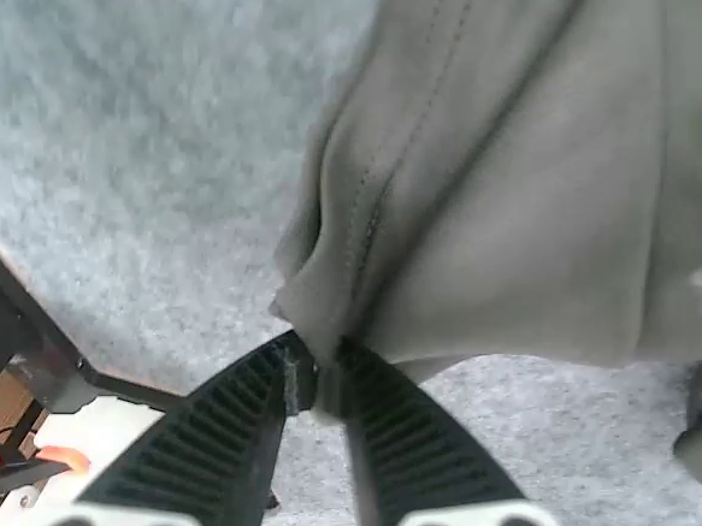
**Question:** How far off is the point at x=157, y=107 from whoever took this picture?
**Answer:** About 5.6in.

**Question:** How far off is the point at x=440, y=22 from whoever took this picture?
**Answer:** About 4.4in.

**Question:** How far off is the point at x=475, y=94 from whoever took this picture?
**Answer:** About 4.7in.

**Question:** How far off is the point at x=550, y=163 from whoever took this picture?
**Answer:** About 4.9in.

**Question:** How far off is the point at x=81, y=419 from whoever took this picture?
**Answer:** About 9.7in.

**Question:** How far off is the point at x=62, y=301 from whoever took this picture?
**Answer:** About 7.9in.

